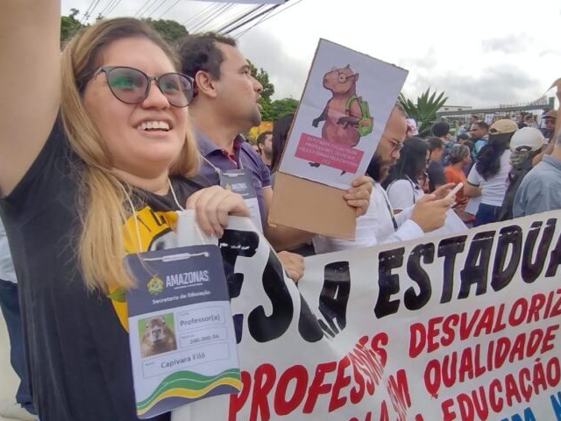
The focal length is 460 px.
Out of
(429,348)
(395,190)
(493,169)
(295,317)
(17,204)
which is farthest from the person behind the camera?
(493,169)

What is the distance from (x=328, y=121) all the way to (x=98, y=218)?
1031mm

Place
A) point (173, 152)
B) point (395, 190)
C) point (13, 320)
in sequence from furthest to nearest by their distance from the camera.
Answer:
point (395, 190), point (13, 320), point (173, 152)

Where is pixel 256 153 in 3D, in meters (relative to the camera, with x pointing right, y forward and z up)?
(-0.14, 2.58, 0.32)

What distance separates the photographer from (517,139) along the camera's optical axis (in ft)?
16.0

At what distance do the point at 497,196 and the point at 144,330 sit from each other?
17.5 feet

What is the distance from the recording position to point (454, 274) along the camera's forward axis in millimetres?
2106

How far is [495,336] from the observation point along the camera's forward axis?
221 centimetres

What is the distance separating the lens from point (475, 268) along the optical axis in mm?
2171

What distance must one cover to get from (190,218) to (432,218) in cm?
144

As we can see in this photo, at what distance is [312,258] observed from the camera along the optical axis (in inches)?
70.5

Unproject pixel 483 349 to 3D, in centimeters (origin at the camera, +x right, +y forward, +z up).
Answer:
(96, 217, -66)

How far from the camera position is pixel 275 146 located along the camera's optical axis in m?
3.10

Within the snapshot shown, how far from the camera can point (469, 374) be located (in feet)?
6.97

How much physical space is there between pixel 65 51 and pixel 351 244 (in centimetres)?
142

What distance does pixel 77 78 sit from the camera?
3.45ft

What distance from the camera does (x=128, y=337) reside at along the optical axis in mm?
977

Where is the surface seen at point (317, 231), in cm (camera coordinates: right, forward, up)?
(14, 177, -8)

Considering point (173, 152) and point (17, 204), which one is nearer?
point (17, 204)

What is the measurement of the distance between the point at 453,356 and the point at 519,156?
3.35m

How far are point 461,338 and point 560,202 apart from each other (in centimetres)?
147

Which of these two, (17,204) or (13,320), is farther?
(13,320)
